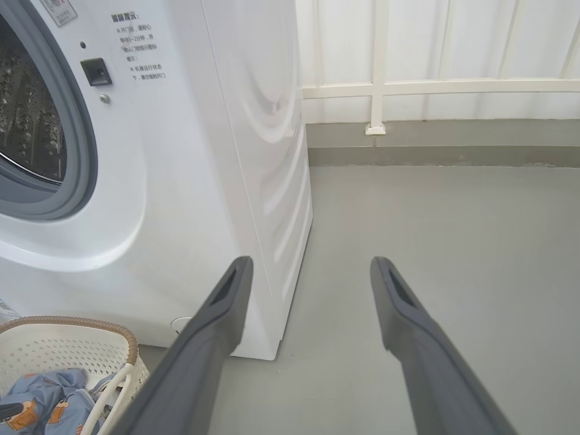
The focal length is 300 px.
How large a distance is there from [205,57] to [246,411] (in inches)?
18.06

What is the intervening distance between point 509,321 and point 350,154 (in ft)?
2.181

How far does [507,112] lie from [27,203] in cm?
132.0

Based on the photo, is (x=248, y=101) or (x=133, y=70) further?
(x=248, y=101)

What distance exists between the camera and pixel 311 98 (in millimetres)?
991

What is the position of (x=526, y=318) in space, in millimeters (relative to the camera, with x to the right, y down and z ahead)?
(407, 174, 491)

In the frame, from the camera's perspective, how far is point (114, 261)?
15.07 inches

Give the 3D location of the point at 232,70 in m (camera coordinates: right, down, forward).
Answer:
(-0.056, -0.140, 0.286)

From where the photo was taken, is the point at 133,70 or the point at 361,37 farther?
the point at 361,37

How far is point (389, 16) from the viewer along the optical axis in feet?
2.831

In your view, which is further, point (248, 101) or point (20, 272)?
point (20, 272)

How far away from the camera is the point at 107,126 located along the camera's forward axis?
0.924ft

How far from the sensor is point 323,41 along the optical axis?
36.45 inches

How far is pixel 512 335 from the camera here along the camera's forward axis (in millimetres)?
472

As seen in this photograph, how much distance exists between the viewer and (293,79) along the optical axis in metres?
0.524

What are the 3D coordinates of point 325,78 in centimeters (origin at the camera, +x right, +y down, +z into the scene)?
(11.8, -46.1, 98.8)

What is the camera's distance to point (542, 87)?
0.845m

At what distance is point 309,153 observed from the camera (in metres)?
1.013

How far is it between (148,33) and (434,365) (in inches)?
9.96

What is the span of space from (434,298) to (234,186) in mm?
448

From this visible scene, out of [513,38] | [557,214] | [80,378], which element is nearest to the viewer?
[80,378]

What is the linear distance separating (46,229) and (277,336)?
1.181 ft

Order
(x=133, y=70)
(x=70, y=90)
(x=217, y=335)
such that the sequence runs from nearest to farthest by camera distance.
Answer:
(x=217, y=335) < (x=133, y=70) < (x=70, y=90)
